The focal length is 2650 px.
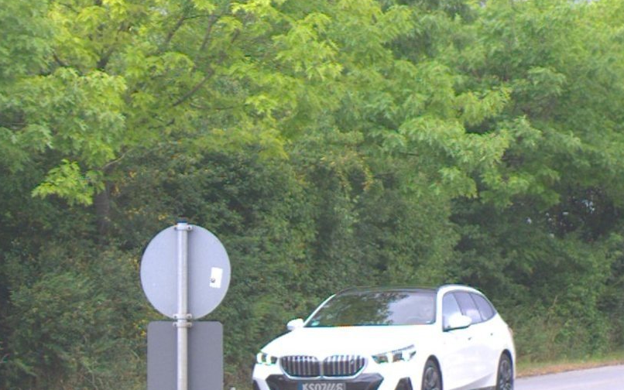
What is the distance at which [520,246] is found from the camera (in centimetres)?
5235

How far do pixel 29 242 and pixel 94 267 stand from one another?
7.24 feet

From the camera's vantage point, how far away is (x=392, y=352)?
28.1 meters

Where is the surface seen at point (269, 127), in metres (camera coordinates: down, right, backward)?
(-0.93, -0.59, -36.63)

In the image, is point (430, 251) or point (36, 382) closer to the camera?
point (36, 382)

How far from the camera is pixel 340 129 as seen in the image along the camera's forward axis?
132 ft

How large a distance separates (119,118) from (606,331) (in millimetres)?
27459

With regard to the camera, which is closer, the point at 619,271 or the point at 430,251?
the point at 430,251

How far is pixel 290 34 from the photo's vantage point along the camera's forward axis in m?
34.3

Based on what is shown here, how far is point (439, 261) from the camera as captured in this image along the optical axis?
4579 centimetres

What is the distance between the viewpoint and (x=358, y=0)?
3552 centimetres

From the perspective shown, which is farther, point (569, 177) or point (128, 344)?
point (569, 177)

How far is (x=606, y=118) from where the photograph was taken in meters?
52.0

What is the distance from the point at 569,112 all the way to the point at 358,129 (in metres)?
19.0

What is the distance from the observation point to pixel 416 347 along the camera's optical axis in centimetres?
2819

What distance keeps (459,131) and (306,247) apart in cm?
360

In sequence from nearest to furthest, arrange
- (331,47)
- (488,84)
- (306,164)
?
1. (331,47)
2. (306,164)
3. (488,84)

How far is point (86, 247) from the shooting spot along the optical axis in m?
33.6

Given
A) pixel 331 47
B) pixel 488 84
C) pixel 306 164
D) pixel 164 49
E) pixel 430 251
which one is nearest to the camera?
pixel 331 47

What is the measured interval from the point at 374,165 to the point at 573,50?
11.6 metres

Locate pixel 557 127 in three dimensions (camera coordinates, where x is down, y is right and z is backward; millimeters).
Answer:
(-1262, 4621, -50394)

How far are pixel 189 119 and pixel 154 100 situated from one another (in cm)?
87

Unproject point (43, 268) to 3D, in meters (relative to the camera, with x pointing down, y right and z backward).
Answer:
(0.93, -3.43, -33.87)
